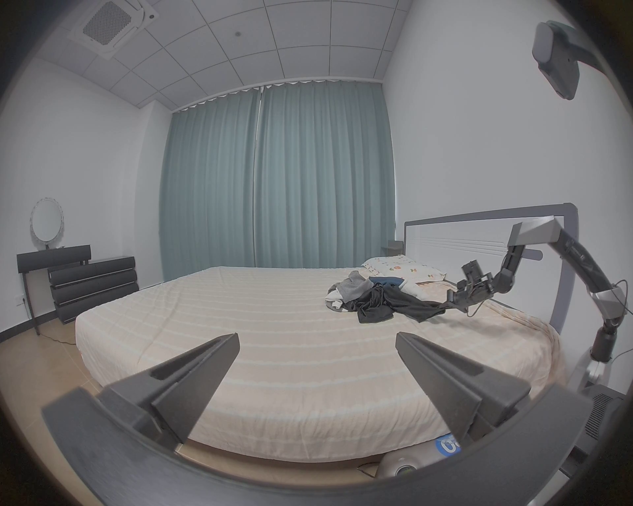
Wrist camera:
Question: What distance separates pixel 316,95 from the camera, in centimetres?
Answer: 178

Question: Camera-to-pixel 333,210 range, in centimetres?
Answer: 195

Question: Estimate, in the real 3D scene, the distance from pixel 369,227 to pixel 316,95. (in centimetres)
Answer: 192

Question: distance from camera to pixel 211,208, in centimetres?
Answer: 200

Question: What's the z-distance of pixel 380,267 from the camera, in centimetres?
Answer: 128

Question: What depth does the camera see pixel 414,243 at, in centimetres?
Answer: 141

